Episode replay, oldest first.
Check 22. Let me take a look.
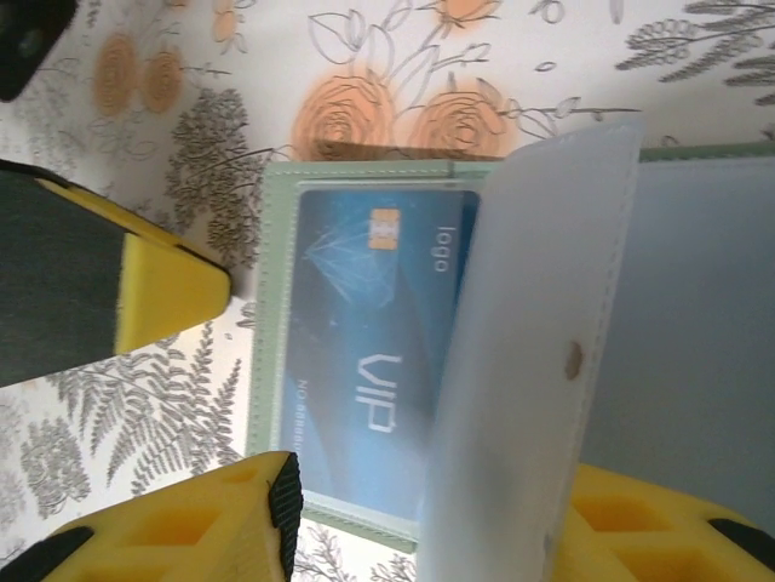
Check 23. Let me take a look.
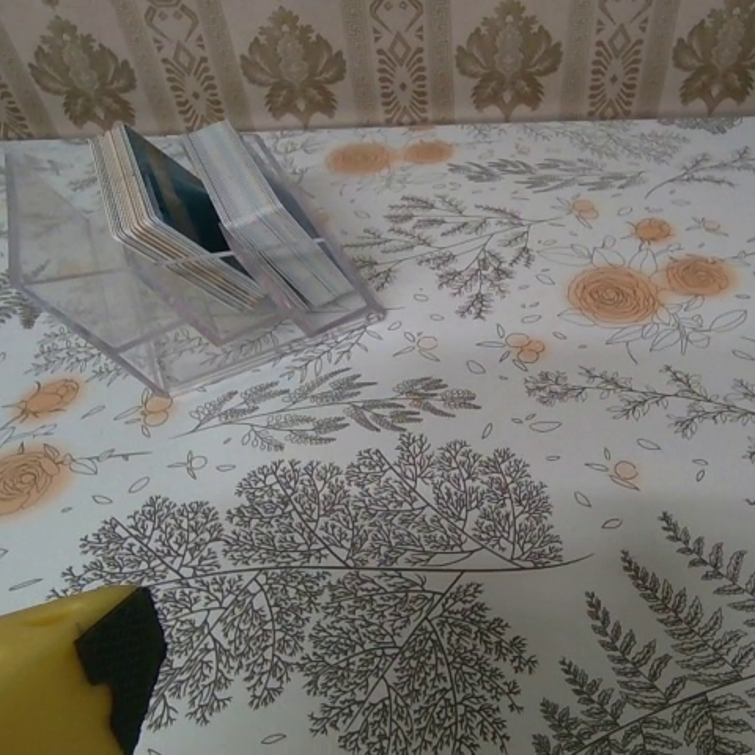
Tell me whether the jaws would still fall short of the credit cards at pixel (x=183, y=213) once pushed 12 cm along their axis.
Yes.
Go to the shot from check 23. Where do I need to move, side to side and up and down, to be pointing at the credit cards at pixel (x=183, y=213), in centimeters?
left 10.1, up 3.1
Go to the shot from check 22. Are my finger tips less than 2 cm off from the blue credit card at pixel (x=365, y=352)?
No.
